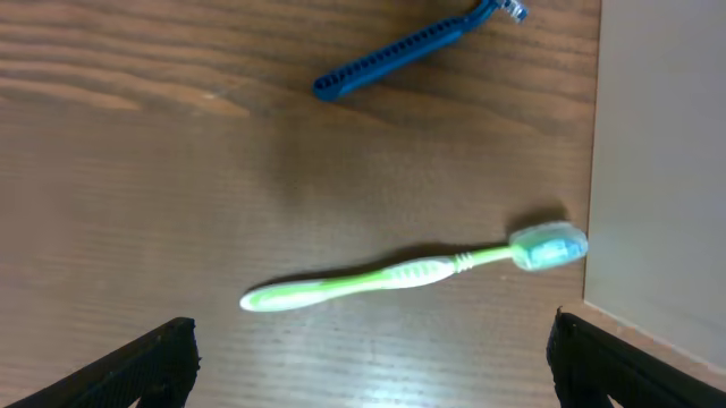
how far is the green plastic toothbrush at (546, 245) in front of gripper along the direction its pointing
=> 3.6 in
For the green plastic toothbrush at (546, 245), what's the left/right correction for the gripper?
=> 3.7 in to the right
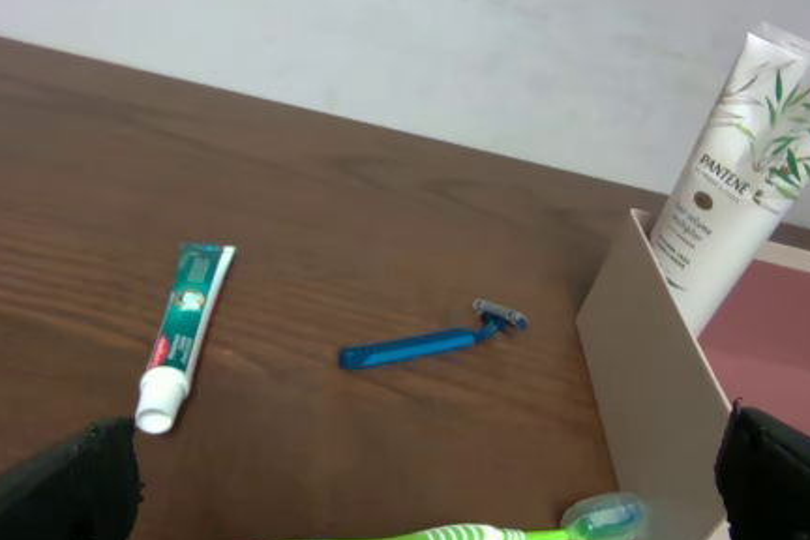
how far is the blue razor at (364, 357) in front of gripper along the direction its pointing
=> 7.8 in
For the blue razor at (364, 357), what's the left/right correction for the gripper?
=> 1.1 in to the left
